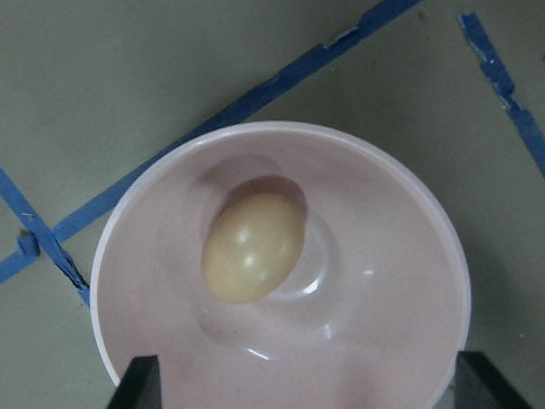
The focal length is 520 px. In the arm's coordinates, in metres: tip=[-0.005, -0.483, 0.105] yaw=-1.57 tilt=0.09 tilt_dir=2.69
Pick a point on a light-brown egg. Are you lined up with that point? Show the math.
Light-brown egg: at (253, 247)
Spot straight below the gripper: (296, 262)
Gap right in the image: about -0.020 m
Gap up in the image: about 0.016 m
Image right, in the arm's axes = (cos(yaw), sin(yaw)) = (cos(-1.57), sin(-1.57)) = (0.001, -1.000)
Image up, in the arm's axes = (-sin(yaw), cos(yaw)) = (1.000, 0.001)
Move = gap right * image right + gap up * image up = -0.020 * (0.001, -1.000) + 0.016 * (1.000, 0.001) = (0.016, 0.020) m
New position = tip + move = (-0.005, -0.483) + (0.016, 0.020) = (0.011, -0.463) m
Length of the move = sqrt(0.016^2 + 0.020^2) = 0.026 m
Lined up (within 0.02 m)? 0.026 >= 0.02, so no
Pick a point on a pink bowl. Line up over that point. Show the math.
Pink bowl: at (395, 361)
Spot straight below the gripper: (296, 262)
Gap right in the image: about 0.043 m
Gap up in the image: about -0.036 m
Image right, in the arm's axes = (cos(yaw), sin(yaw)) = (cos(-1.57), sin(-1.57)) = (0.001, -1.000)
Image up, in the arm's axes = (-sin(yaw), cos(yaw)) = (1.000, 0.001)
Move = gap right * image right + gap up * image up = 0.043 * (0.001, -1.000) + (-0.036) * (1.000, 0.001) = (-0.036, -0.043) m
New position = tip + move = (-0.005, -0.483) + (-0.036, -0.043) = (-0.041, -0.526) m
Length of the move = sqrt((-0.036)^2 + (-0.043)^2) = 0.056 m
Lined up before moving (within 0.02 m)? 0.056 >= 0.02, so no
